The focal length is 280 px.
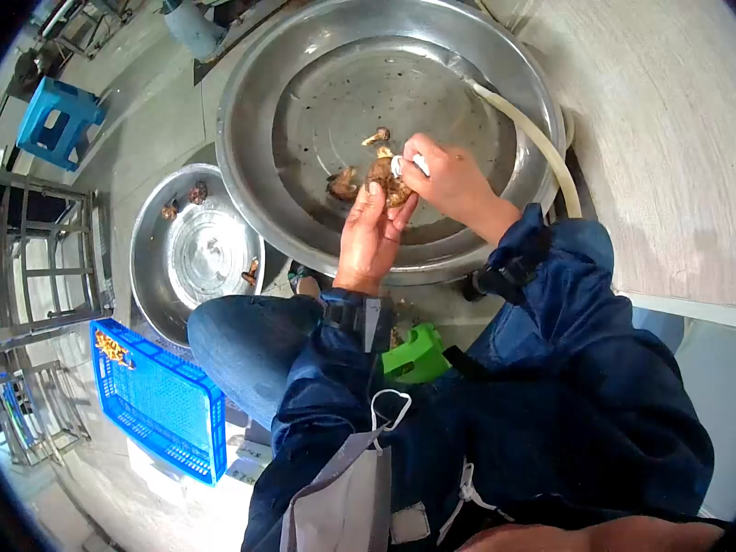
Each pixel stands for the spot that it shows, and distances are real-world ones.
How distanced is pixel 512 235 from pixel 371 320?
0.622 ft

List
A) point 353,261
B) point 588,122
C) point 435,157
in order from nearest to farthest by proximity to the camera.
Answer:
1. point 435,157
2. point 353,261
3. point 588,122

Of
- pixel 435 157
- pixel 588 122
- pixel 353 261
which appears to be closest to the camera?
pixel 435 157

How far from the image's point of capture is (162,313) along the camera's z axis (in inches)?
29.94

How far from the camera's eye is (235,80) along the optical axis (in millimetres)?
458

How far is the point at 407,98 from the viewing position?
606mm

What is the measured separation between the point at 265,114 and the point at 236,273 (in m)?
0.47

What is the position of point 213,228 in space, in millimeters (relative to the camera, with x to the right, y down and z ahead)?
(-502, -149, 810)

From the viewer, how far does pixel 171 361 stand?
65.4 centimetres

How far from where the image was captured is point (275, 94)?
1.830 feet

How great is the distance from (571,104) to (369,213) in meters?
0.81

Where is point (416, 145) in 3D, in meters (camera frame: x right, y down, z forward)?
(0.056, -0.153, 0.305)

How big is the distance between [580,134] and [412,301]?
77.5cm

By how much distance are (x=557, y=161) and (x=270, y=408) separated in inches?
26.14

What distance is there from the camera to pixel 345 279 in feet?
1.19

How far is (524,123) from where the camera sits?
49.0 cm

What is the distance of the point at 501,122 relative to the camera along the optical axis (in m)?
0.58

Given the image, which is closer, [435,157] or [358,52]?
[435,157]

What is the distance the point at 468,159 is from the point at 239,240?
2.411 ft

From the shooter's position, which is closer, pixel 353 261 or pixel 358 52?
pixel 353 261

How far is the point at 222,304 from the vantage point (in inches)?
14.28

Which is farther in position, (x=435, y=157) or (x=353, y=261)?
(x=353, y=261)

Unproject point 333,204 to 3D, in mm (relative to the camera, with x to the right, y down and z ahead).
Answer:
(-80, -163, 634)
